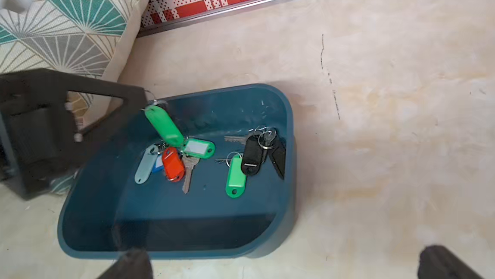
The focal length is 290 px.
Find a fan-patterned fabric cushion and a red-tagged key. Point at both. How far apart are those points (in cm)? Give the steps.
Fan-patterned fabric cushion: at (76, 30), depth: about 41.9 cm
Red-tagged key: at (174, 167), depth: about 36.4 cm
Difference across the image: about 23.8 cm
Depth difference = 41.9 - 36.4 = 5.5 cm
Distance = sqrt(difference across the image^2 + depth difference^2) = sqrt(23.8^2 + 5.5^2) = 24.4 cm
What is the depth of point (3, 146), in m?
0.166
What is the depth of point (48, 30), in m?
0.399
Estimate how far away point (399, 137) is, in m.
0.314
